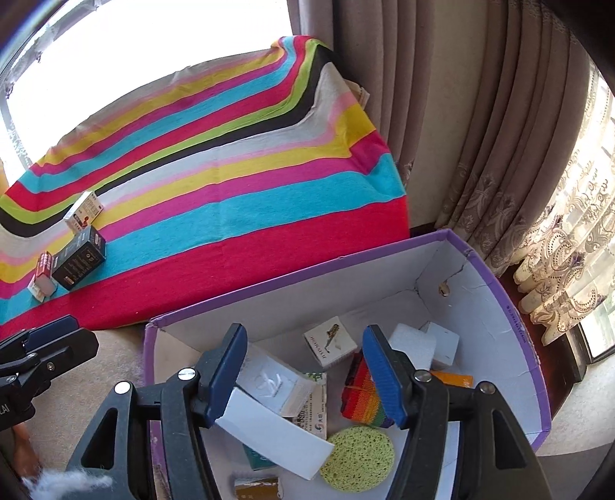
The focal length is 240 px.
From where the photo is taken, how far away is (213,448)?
18.0cm

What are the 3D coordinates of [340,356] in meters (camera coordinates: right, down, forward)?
(0.036, 0.088, 0.216)

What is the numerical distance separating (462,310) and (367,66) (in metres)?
0.41

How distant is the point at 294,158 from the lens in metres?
0.30

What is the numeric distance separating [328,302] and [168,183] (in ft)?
0.94

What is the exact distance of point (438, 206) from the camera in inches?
34.31

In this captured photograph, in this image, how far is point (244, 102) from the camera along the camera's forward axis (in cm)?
40.7

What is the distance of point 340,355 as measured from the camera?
216mm

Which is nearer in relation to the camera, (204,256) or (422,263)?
(204,256)

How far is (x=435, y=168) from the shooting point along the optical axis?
680 mm

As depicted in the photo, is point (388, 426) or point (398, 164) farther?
point (398, 164)

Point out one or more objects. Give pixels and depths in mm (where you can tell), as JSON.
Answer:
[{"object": "green sponge", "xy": [359, 454], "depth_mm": 175}, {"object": "white foam block", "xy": [413, 346], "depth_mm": 194}, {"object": "purple box", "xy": [515, 319]}]

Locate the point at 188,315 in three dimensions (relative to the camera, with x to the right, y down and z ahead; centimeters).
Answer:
(-9.7, 4.2, 17.9)

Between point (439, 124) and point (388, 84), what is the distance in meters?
0.29

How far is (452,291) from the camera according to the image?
0.23 metres

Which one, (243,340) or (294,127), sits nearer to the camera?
(243,340)

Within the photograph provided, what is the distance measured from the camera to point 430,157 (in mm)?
633

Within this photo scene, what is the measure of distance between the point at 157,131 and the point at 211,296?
490 mm
